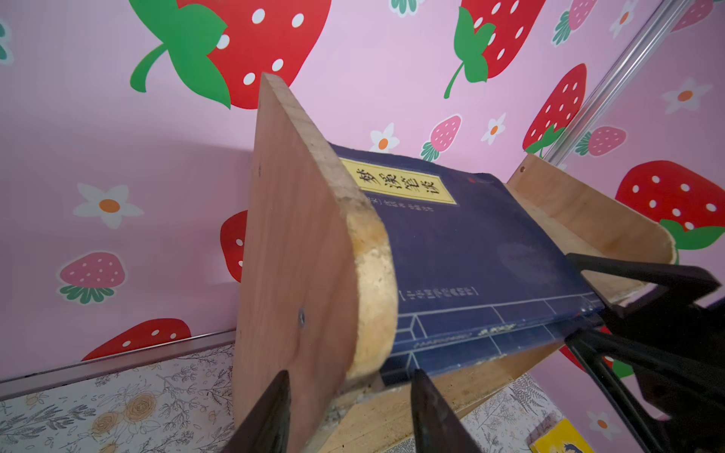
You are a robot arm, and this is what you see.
Question: Point x=131, y=50 from point x=155, y=427, distance?
A) 47 cm B) 104 cm
Answer: A

Question: Of the two, point x=243, y=245 and point x=254, y=117, which is closest to the camera?
A) point x=254, y=117 B) point x=243, y=245
Answer: A

Question: What distance separates point x=526, y=173 from the camera?
A) 38 cm B) 20 cm C) 73 cm
Answer: A

Question: Can you tell how much farther the camera is from point x=465, y=148 than from point x=495, y=27?
A) 14 cm B) 4 cm C) 6 cm D) 9 cm
Answer: A

Question: i need the depth for point x=155, y=427
A) 39 cm B) 86 cm C) 128 cm D) 58 cm
Answer: A

Question: What's the range from the camera to point x=131, y=50?
A) 5 cm B) 11 cm C) 24 cm
Answer: C

